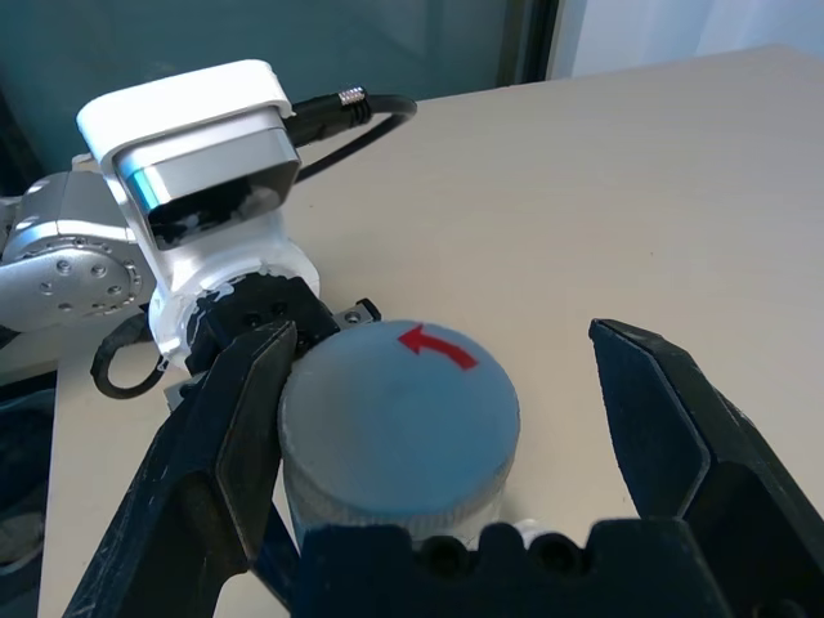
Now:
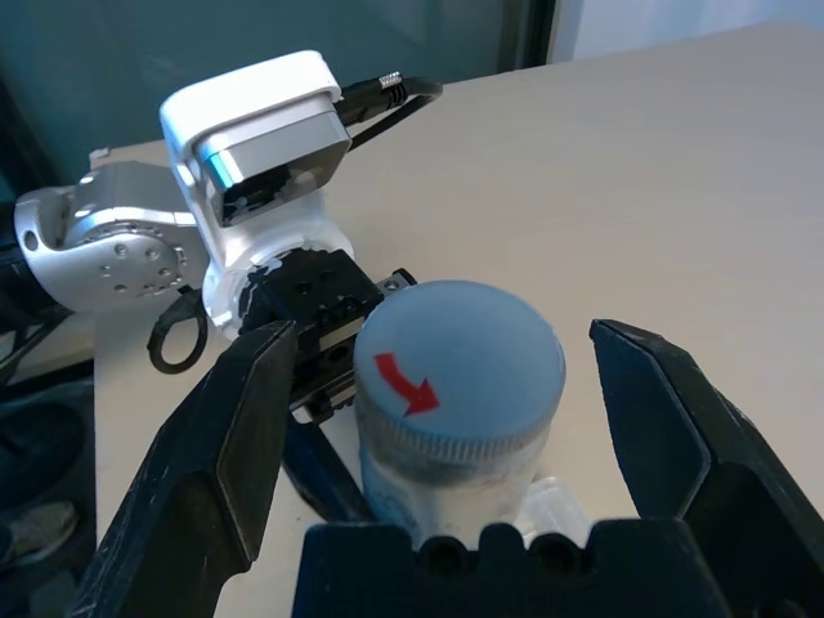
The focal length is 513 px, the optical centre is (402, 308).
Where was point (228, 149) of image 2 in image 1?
[154, 166]
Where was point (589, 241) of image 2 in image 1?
[580, 263]
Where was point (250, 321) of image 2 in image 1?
[198, 349]
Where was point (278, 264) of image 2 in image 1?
[230, 290]
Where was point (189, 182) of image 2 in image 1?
[122, 198]
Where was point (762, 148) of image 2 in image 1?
[760, 172]
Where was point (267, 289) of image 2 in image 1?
[211, 318]
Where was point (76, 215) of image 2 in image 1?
[17, 227]
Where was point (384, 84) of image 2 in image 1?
[344, 100]
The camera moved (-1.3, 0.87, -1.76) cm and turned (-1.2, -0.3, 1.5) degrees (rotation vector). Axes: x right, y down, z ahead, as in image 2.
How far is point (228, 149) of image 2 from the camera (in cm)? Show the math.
Match in image 1: (154, 166)
Lens distortion: small
Corrected for the turn = (154, 166) rotated by (1.2, 0.3, -1.5) degrees = (152, 161)
Shift in x = 152 − 228 = -76 px
Pixels from centre = 152 − 402 = -250 px
Depth = (focal length × move right − pixels from centre × move ahead) / shift = (513 × (-1.3) − (-250) × (-1.76)) / (-76) = (-666.9 − 440) / (-76) = -1106.9 / (-76) = 14.6 cm
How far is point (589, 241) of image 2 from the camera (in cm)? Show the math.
Match in image 1: (580, 263)
Lens distortion: small
Corrected for the turn = (580, 263) rotated by (1.2, 0.3, -1.5) degrees = (582, 247)
Shift in x = 582 − 589 = -7 px, too small to triangulate
Depth by eye ≈ 49.1 cm
